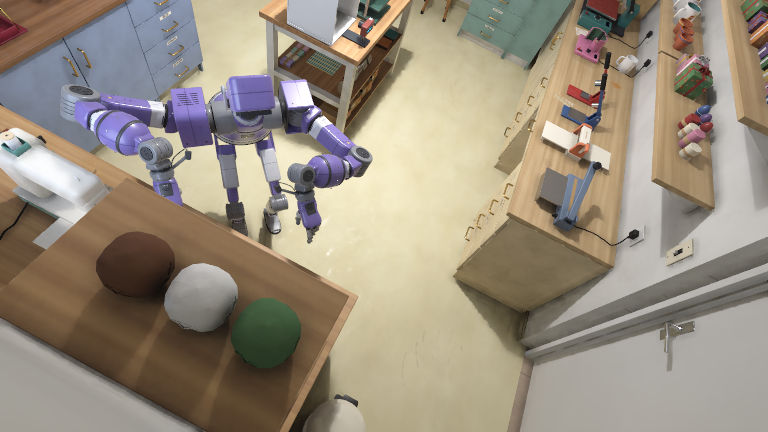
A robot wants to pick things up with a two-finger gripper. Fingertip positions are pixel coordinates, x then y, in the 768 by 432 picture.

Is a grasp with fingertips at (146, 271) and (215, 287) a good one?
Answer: No

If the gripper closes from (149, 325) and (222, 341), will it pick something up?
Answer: No

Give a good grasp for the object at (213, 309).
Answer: [[194, 333], [227, 270]]

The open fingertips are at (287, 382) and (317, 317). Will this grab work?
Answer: No

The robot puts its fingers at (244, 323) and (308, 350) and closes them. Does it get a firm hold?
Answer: No

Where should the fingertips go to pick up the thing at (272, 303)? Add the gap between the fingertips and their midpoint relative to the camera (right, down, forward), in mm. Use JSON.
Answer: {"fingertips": [[251, 368], [292, 307]], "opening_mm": 90, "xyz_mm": [-145, 158, 507]}

